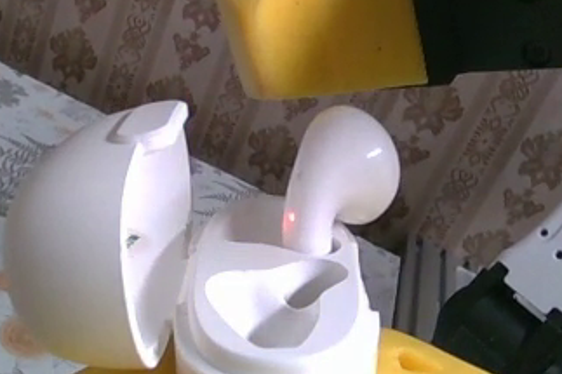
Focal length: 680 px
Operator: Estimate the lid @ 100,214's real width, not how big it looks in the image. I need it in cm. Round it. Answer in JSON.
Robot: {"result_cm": 2}
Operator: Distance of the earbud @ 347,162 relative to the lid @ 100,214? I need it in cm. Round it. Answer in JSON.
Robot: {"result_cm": 3}
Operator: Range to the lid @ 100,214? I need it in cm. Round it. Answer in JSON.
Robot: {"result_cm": 6}
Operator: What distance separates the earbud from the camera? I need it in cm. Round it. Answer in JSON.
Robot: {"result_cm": 8}
